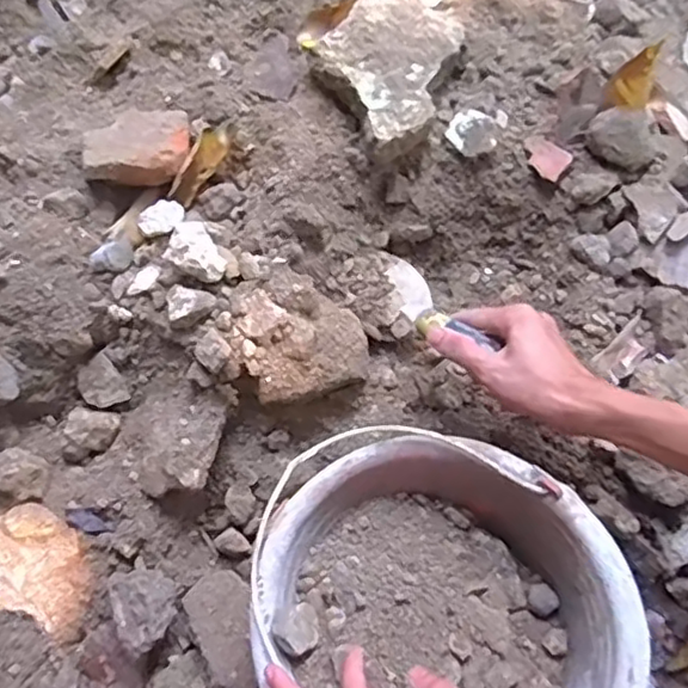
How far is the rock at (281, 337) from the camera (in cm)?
60.6
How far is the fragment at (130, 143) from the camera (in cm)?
66.4
